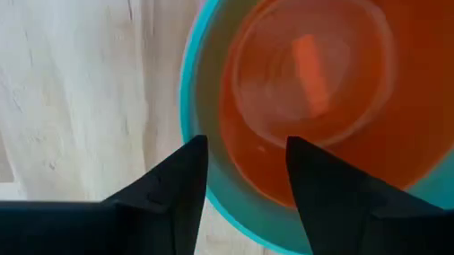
Q: how far are the fingertips from the teal bowl @ (x=196, y=68)?
=> 0.035 metres.
Along the approach direction, how far is the small red bowl @ (x=348, y=68) past the fingertips?
=> 0.069 metres.
Based on the wrist camera, what up or down move of the end effector aligns it with the small red bowl @ (x=348, y=68)?
=> Up: 0.014 metres.
Identify whether the small red bowl @ (x=348, y=68) is left or right of the gripper in the image.
=> Right.
